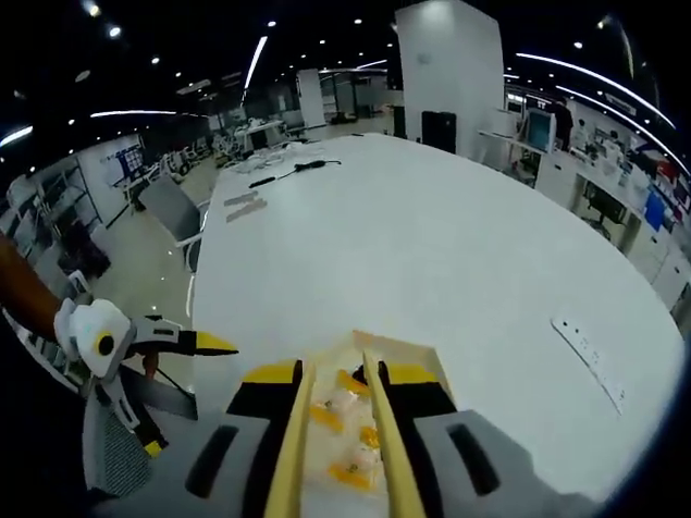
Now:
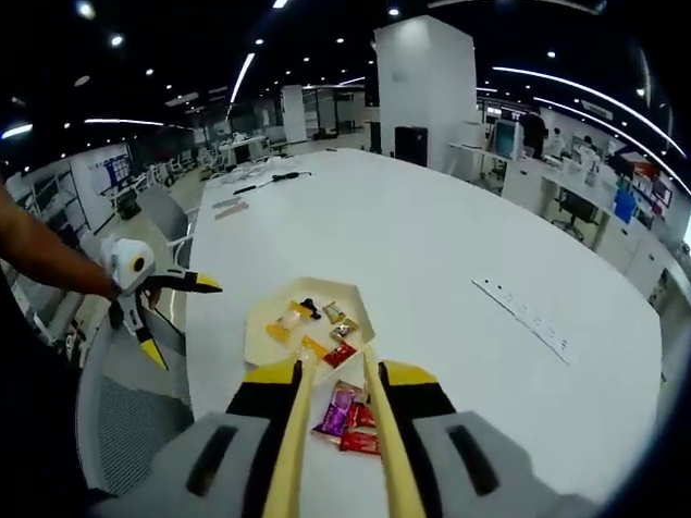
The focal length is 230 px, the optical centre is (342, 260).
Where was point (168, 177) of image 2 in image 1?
[182, 166]
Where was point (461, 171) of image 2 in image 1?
[491, 159]
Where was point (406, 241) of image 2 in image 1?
[474, 263]
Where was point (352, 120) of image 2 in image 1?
[370, 104]
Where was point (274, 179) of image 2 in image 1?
[297, 168]
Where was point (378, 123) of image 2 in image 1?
[401, 107]
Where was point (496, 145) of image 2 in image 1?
[529, 136]
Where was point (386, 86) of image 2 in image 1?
[410, 69]
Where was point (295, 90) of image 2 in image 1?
[311, 75]
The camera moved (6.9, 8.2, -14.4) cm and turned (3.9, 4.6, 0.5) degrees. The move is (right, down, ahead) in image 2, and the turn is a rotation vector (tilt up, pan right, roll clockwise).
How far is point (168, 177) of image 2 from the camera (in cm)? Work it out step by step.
Same point in image 1: (182, 166)
Lens distortion: too large to triangulate
Depth by eye ≈ 486.2 cm
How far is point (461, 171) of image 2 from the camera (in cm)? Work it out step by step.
Same point in image 1: (491, 159)
Lens distortion: too large to triangulate
Depth by eye ≈ 267.7 cm
